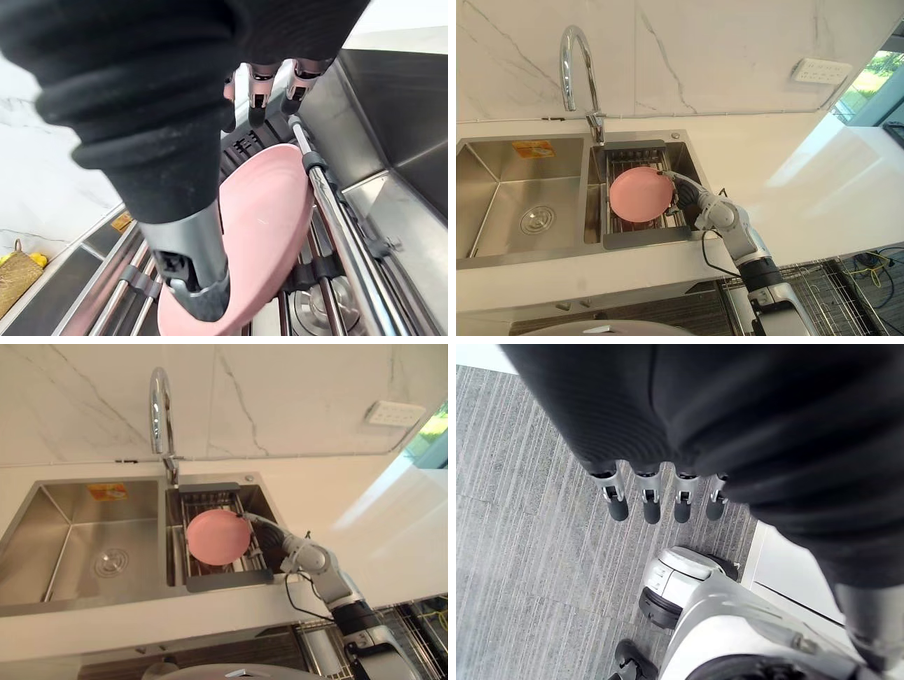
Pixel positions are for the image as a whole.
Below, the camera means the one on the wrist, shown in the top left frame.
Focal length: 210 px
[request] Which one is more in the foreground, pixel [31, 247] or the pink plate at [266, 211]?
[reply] The pink plate at [266, 211].
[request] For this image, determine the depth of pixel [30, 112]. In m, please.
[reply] 0.480m.
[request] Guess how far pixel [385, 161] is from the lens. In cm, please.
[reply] 36.3cm.
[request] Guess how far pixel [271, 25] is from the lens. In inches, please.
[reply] 2.4in.
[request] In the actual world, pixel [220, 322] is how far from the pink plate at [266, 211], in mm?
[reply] 120mm.
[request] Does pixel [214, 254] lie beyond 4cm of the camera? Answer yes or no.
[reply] Yes.
